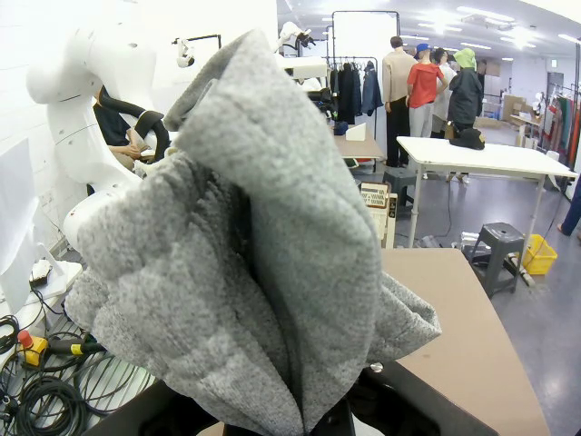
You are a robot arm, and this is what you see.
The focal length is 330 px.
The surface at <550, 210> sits 117 inches from the camera.
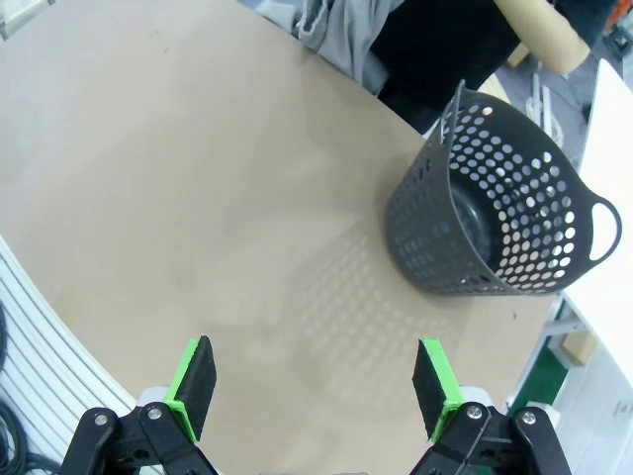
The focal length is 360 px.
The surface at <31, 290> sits 15 inches from the camera.
